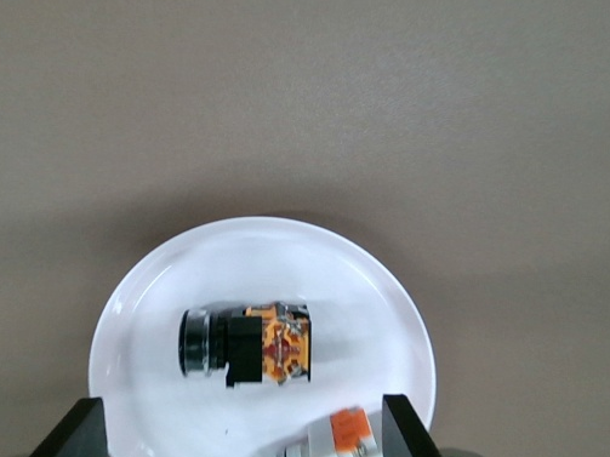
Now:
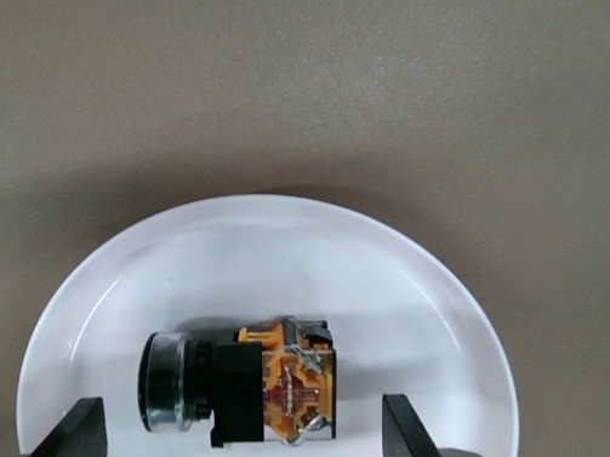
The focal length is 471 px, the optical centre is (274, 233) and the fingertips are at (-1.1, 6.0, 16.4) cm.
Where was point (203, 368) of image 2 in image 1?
[222, 333]
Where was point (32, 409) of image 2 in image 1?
[99, 365]
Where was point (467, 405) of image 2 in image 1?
[402, 363]
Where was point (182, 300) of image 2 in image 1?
[207, 287]
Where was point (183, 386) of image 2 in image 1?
[209, 345]
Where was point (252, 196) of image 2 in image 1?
[257, 218]
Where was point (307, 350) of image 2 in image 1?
[292, 320]
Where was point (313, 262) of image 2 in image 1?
[299, 264]
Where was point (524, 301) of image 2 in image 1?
[443, 293]
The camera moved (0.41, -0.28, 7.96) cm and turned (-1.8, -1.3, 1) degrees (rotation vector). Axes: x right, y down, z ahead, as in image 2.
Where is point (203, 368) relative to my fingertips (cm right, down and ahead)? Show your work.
Match in image 1: (222, 333)
Lens distortion: small
Without the rotation = (222, 333) rotated by (1.8, 1.3, -1) degrees = (235, 318)
Shift in y = 318 - 368 = -50 px
Pixels from centre = 318 - 233 = 85 px
Depth = (focal length * move down - pixels from centre * move ahead) / shift = (471 * (-0.28) - 85 * 7.96) / (-50) = (-131.88 - 676.6) / (-50) = -808.48 / (-50) = 16.2 cm
Right of the camera = (x - centre x) * depth / focal length = (203 - 274) * 16.2 / 471 = -2.4 cm
Down from the camera = (y - centre y) * depth / focal length = (368 - 233) * 16.2 / 471 = 4.6 cm
From the fingertips = (right, down, depth) - fingertips = (-2.4, 4.6, 16.2) - (-1.1, 6.0, 16.4) = (-1.3, -1.4, -0.2) cm
Is that point where the fingertips would close? maybe
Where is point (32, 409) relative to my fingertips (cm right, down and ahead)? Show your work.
Match in image 1: (99, 365)
Lens distortion: small
Without the rotation = (99, 365) rotated by (1.8, 1.3, -1) degrees = (115, 351)
Shift in x = 115 - 32 = 83 px
Pixels from centre = 115 - 274 = -159 px
Depth = (focal length * move right - pixels from centre * move ahead) / shift = (471 * 0.41 - (-159) * 7.96) / 83 = (193.11 - (-1265.64)) / 83 = 1458.75 / 83 = 17.6 cm
Right of the camera ≈ -9.2 cm
Down from the camera ≈ 6.6 cm
From the fingertips = (right, down, depth) - fingertips = (-9.2, 6.6, 17.6) - (-1.1, 6.0, 16.4) = (-8.1, 0.6, 1.2) cm
Is that point where the fingertips would close? no
